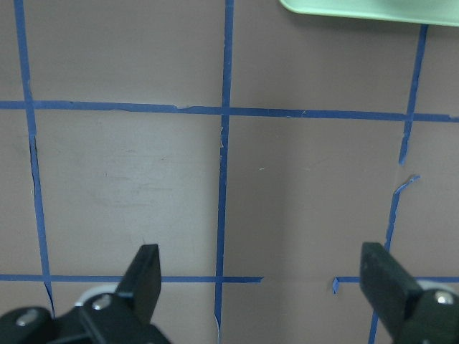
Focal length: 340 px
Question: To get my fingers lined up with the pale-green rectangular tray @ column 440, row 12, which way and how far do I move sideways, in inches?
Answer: 9.1 inches right

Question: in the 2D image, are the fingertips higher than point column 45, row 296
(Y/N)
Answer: Y

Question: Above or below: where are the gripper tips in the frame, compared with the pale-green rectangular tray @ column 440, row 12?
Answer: below

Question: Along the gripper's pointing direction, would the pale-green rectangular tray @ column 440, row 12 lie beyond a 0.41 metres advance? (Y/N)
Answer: N

